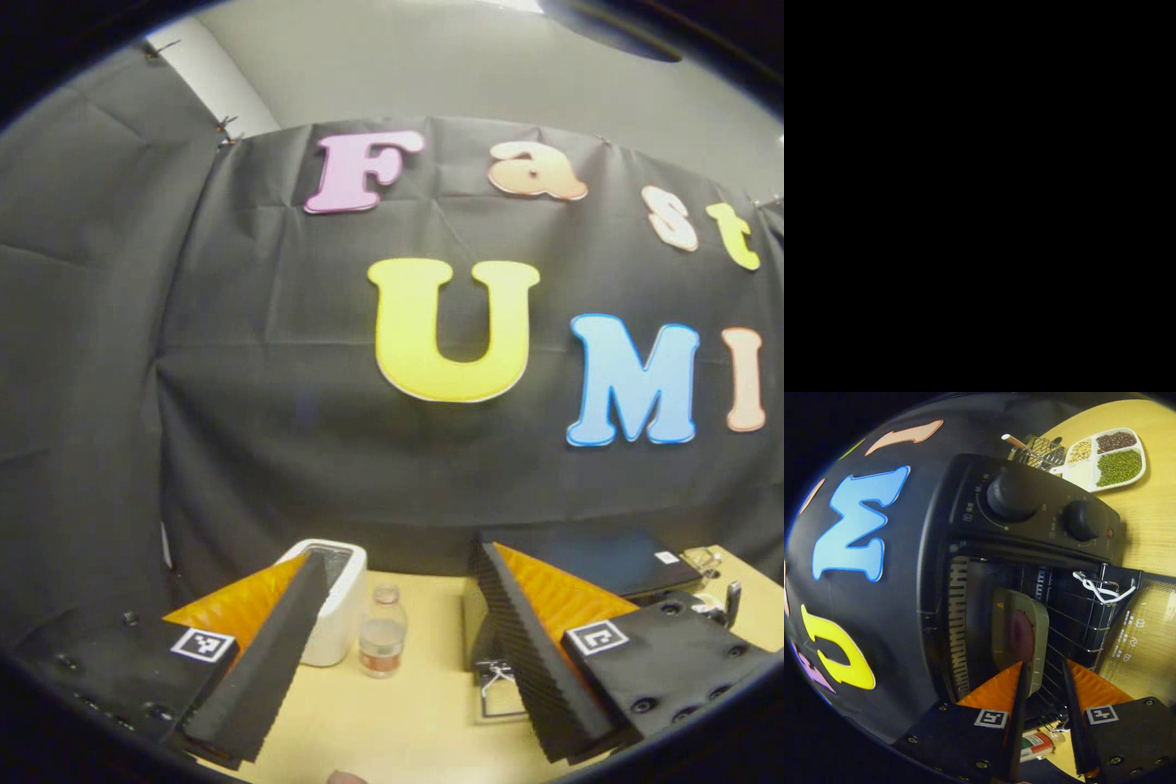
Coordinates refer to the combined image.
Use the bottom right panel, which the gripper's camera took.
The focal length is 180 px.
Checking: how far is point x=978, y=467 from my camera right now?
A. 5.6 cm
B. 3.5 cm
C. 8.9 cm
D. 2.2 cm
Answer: C
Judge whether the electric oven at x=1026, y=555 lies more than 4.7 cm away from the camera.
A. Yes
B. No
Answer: A
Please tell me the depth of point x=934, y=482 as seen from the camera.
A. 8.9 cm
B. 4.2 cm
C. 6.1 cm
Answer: A
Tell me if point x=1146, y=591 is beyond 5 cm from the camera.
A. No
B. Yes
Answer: B
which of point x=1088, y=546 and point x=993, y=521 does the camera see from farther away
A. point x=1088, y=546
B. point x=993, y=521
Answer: A
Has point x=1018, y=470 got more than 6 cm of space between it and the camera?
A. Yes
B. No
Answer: A
